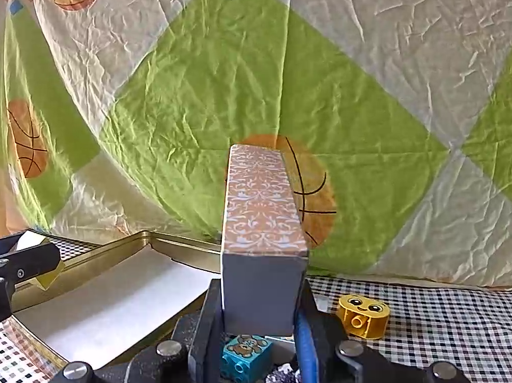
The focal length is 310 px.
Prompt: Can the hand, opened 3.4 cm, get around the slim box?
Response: yes

